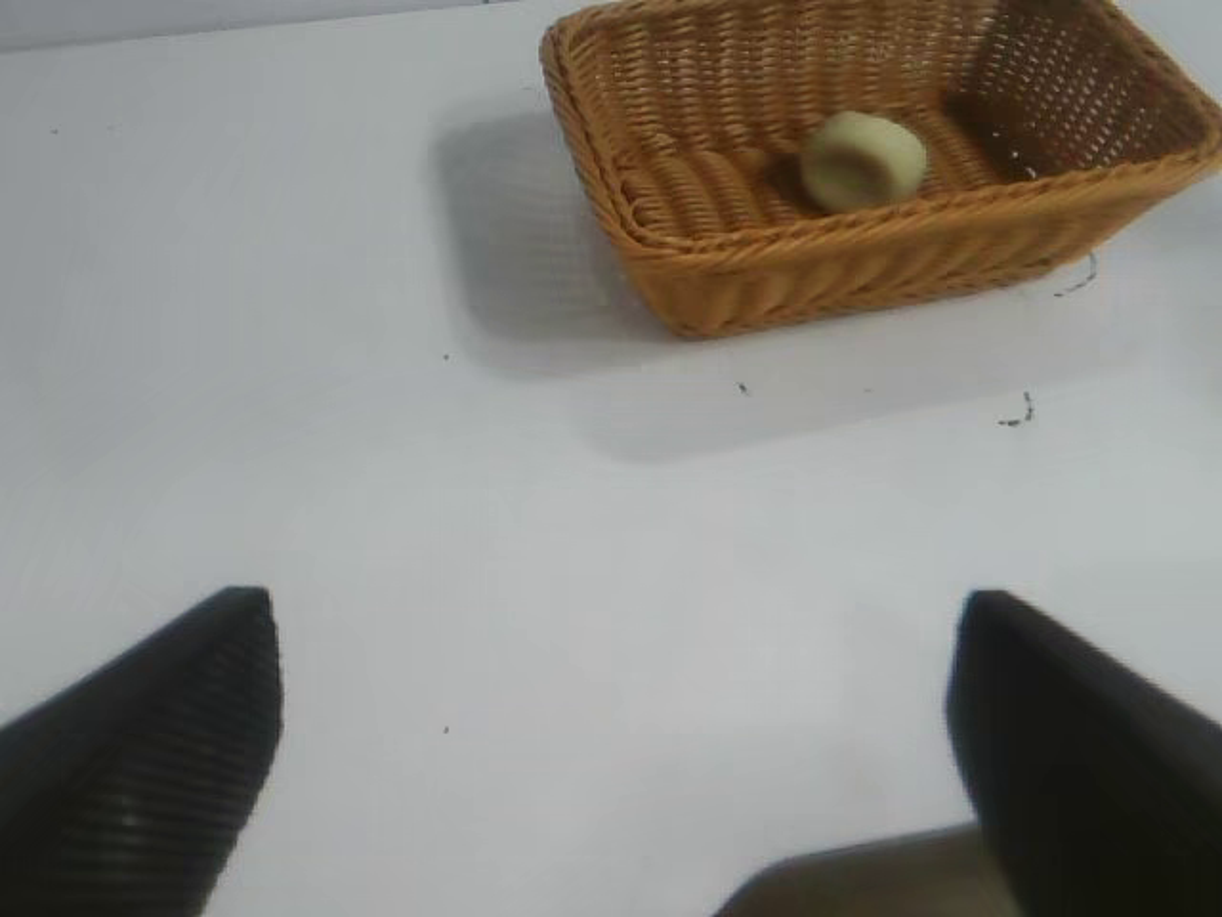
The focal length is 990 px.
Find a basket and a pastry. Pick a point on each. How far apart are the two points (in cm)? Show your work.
Basket: pixel (841, 268), depth ~ 40.3 cm
Pastry: pixel (860, 157), depth ~ 45.8 cm
Gap across the image ~ 6.4 cm
Depth gap = 45.8 - 40.3 = 5.5 cm
Straight-line distance = sqrt(gap across the image**2 + depth gap**2) = sqrt(6.4**2 + 5.5**2) = 8.4 cm
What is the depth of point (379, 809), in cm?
32.5
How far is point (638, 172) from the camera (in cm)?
49.9
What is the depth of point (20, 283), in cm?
46.5
